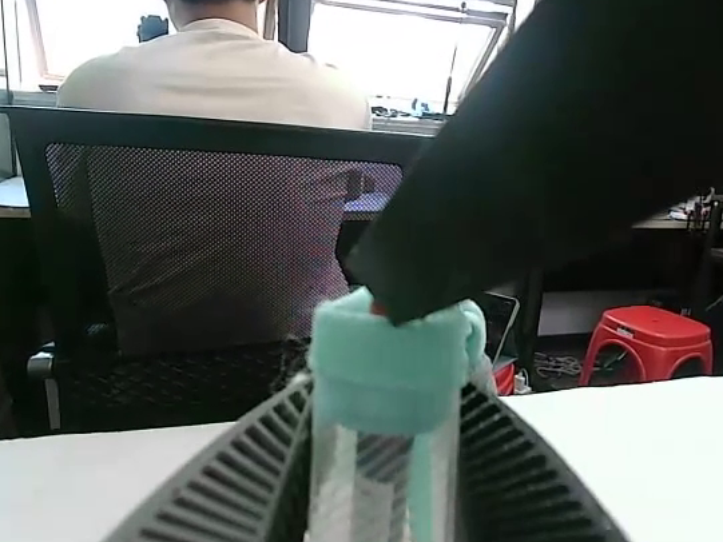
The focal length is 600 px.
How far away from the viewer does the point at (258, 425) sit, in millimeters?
110
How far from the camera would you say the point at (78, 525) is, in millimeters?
370
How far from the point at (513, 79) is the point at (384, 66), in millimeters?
2350
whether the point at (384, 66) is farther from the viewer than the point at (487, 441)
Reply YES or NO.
YES
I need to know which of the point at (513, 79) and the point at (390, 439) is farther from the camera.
point at (390, 439)
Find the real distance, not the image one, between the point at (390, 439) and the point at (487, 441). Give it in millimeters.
18
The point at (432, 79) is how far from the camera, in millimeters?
2343
